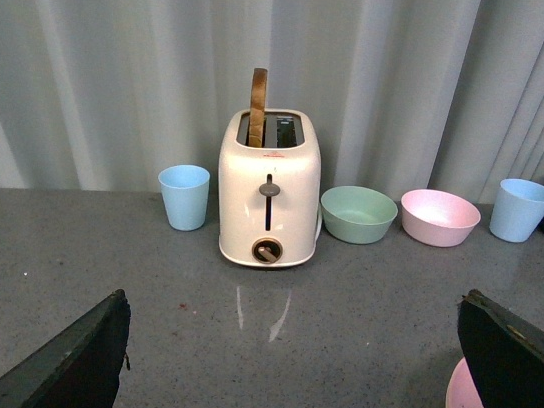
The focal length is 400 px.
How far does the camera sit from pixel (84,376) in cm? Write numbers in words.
Seven centimetres.
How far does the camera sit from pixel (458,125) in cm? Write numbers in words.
Sixty-nine centimetres.
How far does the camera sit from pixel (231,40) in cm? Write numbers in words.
Sixty-two centimetres.
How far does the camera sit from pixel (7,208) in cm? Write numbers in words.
Sixty-six centimetres.
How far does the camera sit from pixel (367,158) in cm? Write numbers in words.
Seventy-two centimetres.
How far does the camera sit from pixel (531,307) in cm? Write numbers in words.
Fifty-one centimetres.
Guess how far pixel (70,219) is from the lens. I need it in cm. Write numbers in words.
Sixty-four centimetres.
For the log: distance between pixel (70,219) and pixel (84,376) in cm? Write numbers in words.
Sixty-three centimetres.
